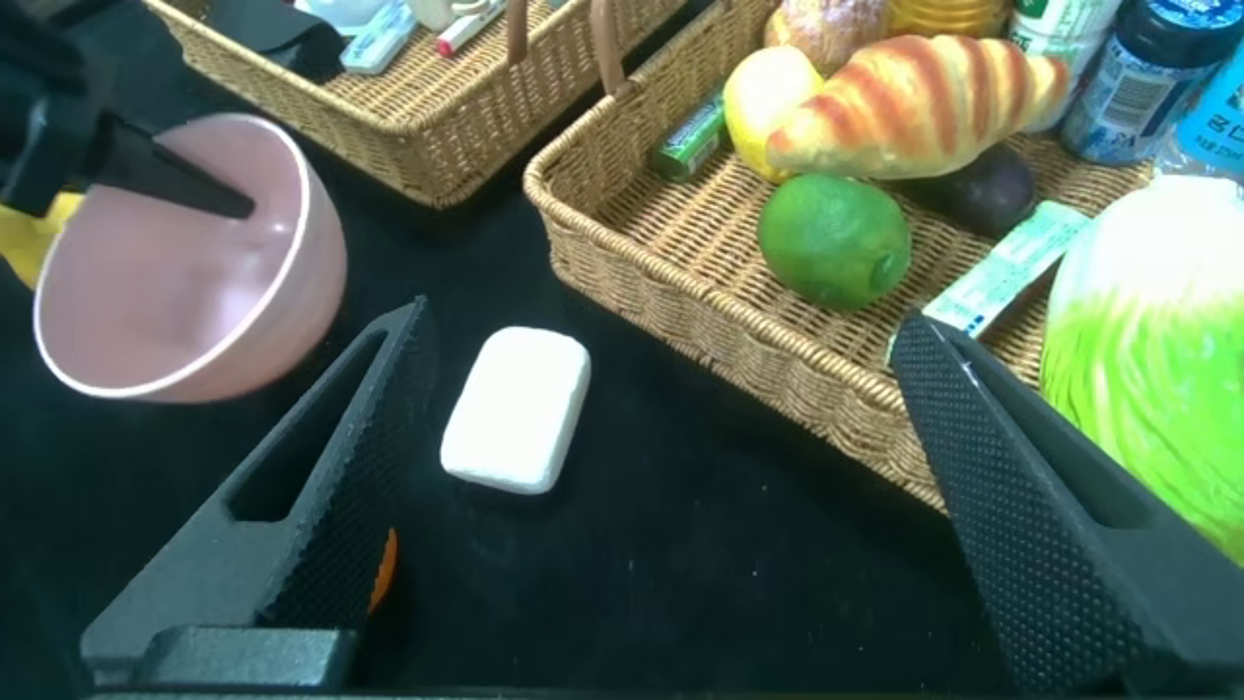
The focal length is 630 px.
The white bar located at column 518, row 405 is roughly 6.3 cm across.
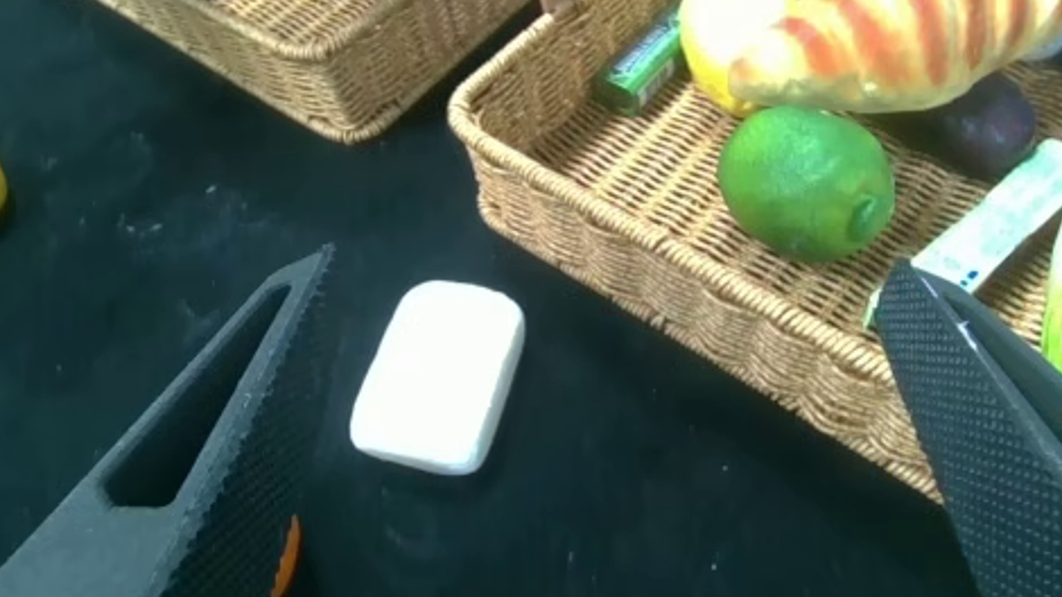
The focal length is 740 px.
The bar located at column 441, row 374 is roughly 6.3 cm across.
